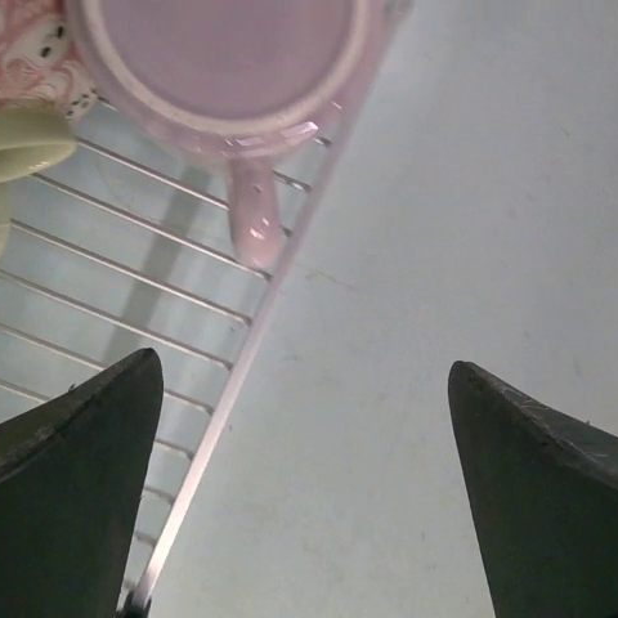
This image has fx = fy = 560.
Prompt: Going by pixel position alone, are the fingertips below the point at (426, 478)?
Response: No.

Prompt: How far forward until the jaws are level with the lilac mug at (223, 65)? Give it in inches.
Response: 3.6 in.

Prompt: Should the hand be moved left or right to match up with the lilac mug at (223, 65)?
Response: Left.

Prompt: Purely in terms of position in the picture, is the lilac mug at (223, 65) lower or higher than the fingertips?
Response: Higher.

